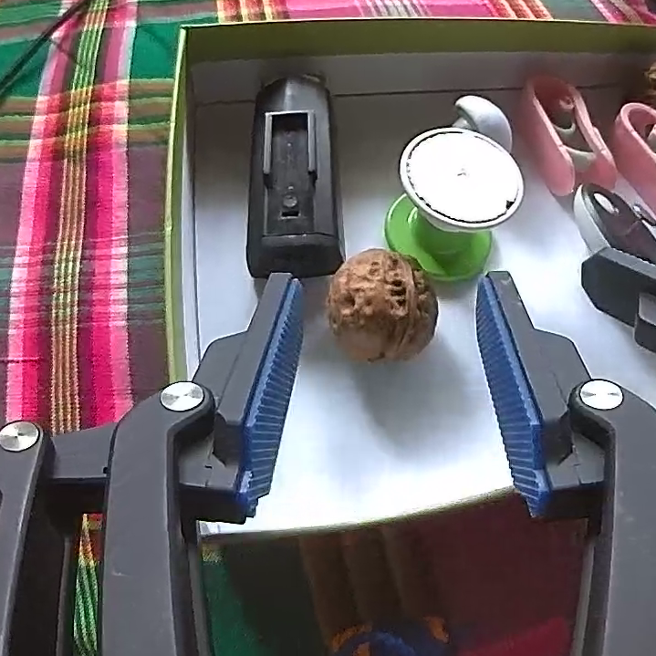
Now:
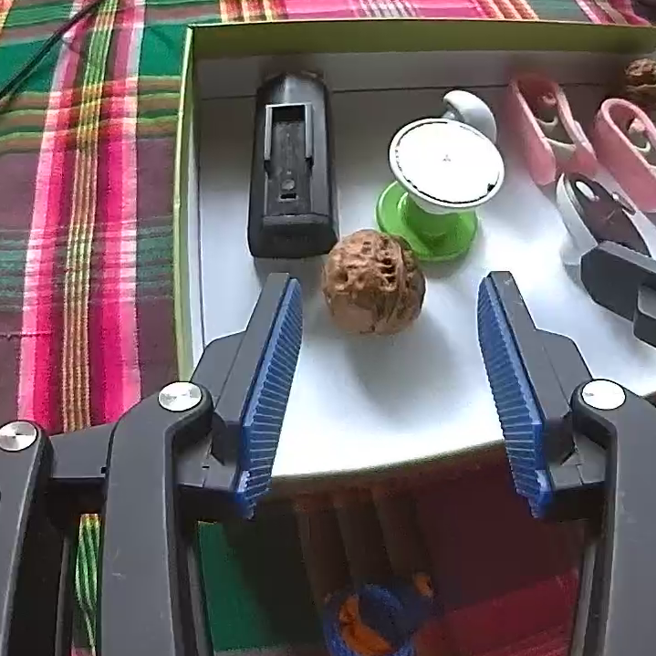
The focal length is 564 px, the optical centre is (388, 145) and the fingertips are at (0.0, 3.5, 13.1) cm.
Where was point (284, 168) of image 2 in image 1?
[285, 182]
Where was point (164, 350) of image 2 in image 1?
[157, 379]
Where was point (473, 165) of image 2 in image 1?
[490, 181]
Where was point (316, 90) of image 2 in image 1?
[318, 96]
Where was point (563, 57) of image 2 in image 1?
[580, 58]
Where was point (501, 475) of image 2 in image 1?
[511, 505]
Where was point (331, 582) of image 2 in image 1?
[340, 623]
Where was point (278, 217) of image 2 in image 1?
[279, 237]
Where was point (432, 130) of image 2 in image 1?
[446, 142]
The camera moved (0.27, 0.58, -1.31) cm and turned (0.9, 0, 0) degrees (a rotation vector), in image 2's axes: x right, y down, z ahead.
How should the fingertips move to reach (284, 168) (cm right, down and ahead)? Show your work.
Match in image 1: (285, 182)
Lens distortion: small
Without the rotation = (285, 182) rotated by (-0.9, 0, 0) degrees = (285, 191)
Shift in y = 191 - 168 = 23 px
Pixels from centre = 191 - 145 = 46 px
Depth = (focal length · move down - pixels from centre · move ahead) / shift = (564 · 0.58 - 46 · (-1.31)) / 23 = (327.12 - (-60.26)) / 23 = 387.38 / 23 = 16.8 cm
Right of the camera = (x - centre x) · depth / focal length = (284 - 388) · 16.8 / 564 = -3.1 cm
Down from the camera = (y - centre y) · depth / focal length = (168 - 145) · 16.8 / 564 = 0.7 cm
From the fingertips = (right, down, depth) - fingertips = (-3.1, 0.7, 16.8) - (0.0, 3.5, 13.1) = (-3.1, -2.8, 3.7) cm
Would the fingertips close on that exact spot? no
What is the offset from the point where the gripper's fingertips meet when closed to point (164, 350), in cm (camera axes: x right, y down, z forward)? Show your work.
Match in image 1: (157, 379)
Lens distortion: too large to triangulate
Estimated depth ≈ 14.3 cm
Right of the camera ≈ -6.3 cm
Down from the camera ≈ 5.8 cm
From the fingertips = (right, down, depth) - fingertips = (-6.3, 5.8, 14.3) - (0.0, 3.5, 13.1) = (-6.3, 2.3, 1.2) cm
Would the fingertips close on that exact spot? no
